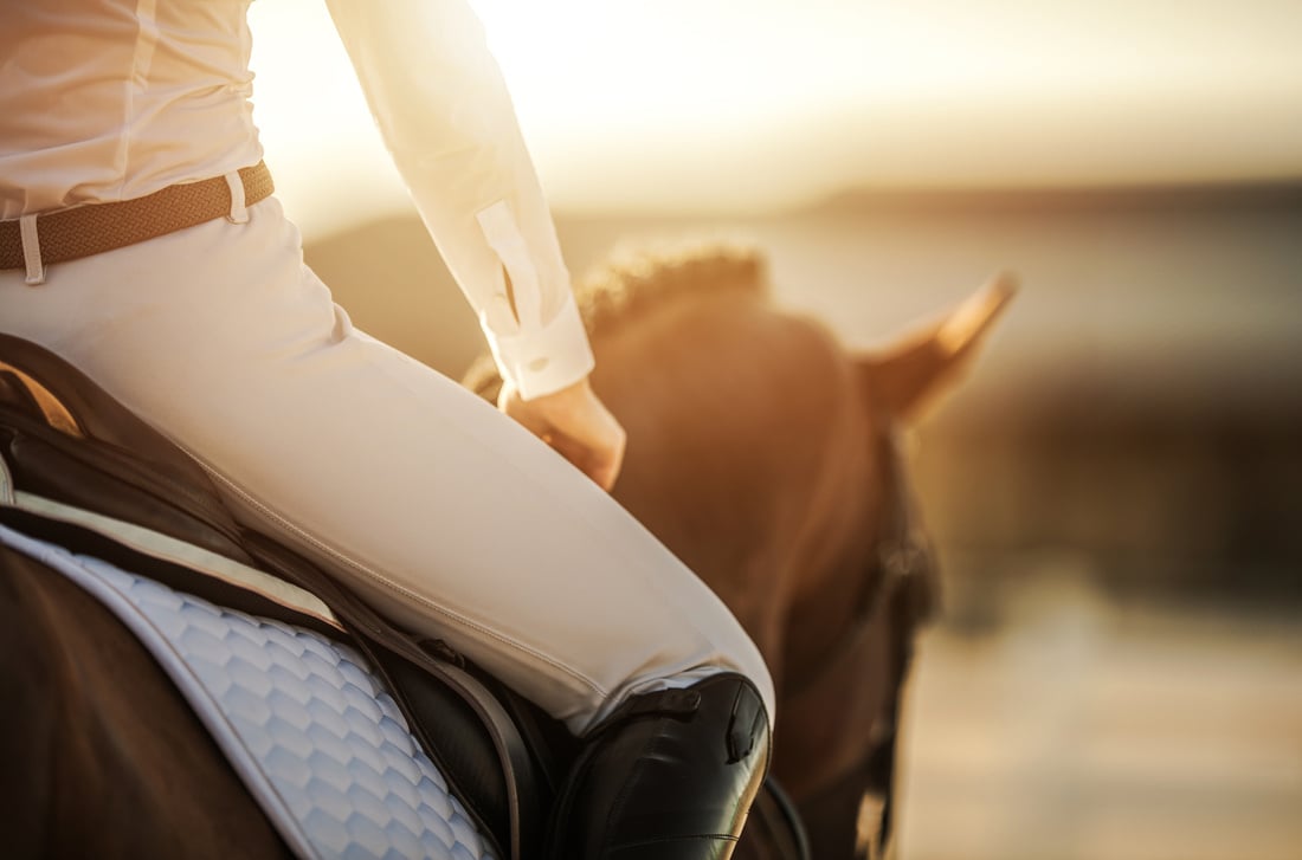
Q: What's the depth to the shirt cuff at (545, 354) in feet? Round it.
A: 4
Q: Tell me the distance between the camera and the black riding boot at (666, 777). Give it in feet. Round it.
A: 4
